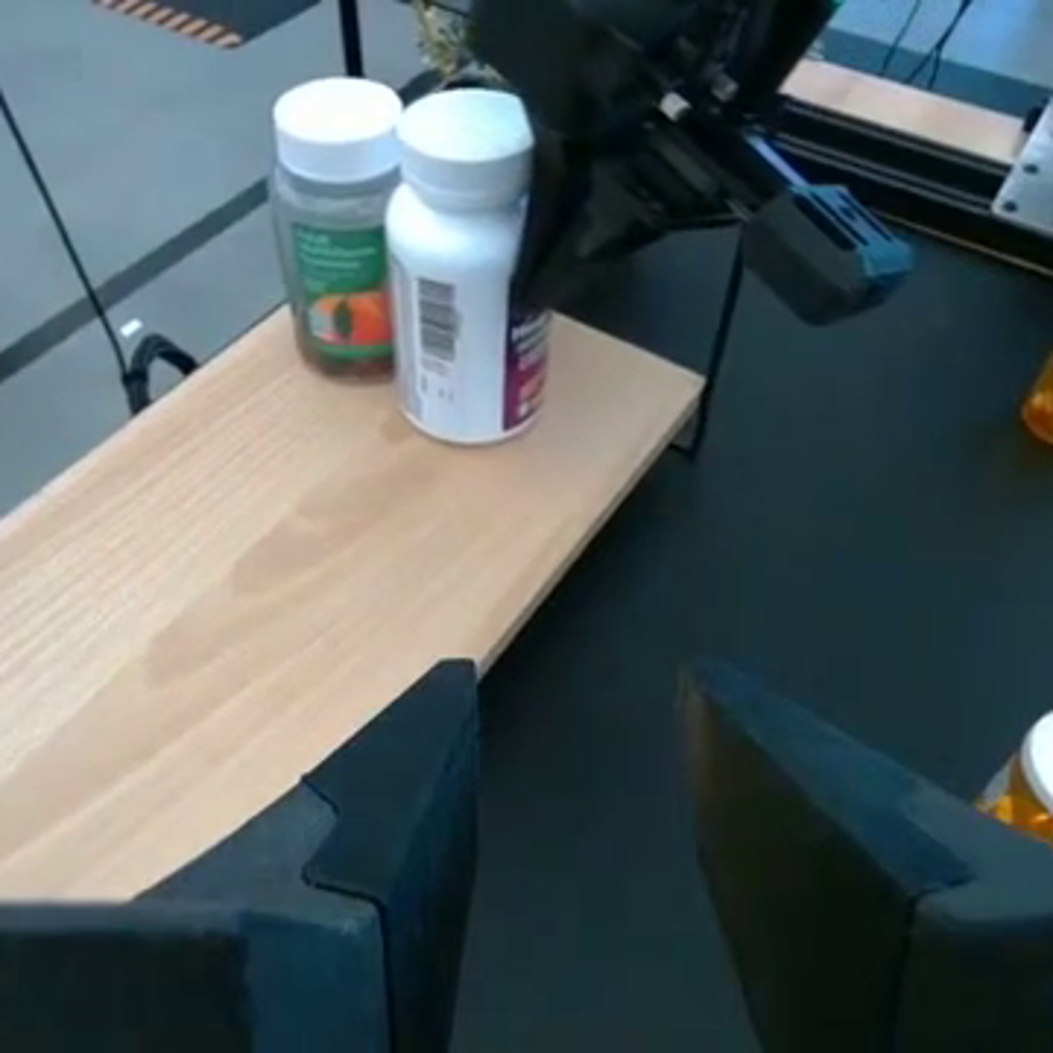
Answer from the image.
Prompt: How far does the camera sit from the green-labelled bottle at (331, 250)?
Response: 0.376 m

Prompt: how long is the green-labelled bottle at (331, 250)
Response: 0.119 m

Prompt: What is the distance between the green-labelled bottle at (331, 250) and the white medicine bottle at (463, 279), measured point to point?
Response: 0.061 m

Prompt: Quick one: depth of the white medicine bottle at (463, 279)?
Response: 0.352 m

